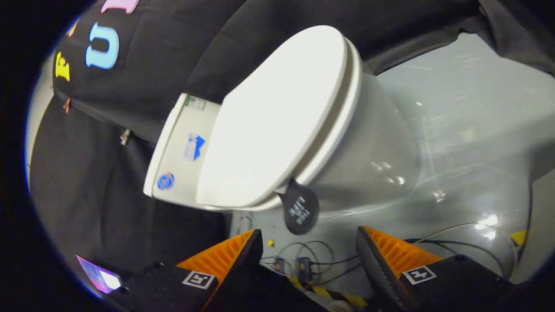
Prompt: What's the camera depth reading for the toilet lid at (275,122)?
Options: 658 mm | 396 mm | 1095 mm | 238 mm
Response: 238 mm

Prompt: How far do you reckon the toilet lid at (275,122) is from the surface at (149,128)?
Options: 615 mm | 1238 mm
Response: 1238 mm

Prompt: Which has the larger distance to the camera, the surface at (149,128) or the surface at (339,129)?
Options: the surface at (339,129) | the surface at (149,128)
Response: the surface at (149,128)

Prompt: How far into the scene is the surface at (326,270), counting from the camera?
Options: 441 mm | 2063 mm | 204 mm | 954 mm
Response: 441 mm

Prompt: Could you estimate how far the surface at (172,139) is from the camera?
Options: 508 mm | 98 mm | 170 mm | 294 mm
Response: 508 mm

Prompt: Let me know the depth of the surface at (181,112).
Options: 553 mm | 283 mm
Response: 553 mm

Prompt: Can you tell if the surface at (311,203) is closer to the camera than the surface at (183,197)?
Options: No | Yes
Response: Yes

